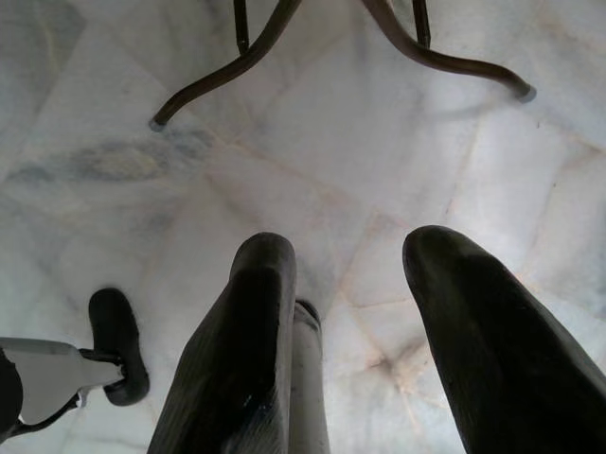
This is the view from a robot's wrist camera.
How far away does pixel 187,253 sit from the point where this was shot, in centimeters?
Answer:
64.8
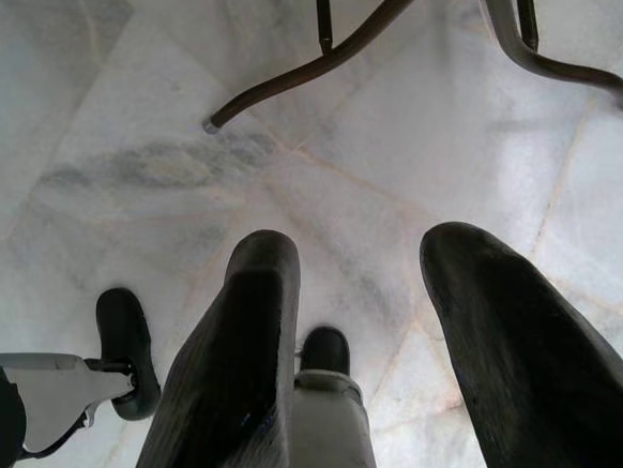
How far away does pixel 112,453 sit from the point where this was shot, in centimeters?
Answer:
64.6
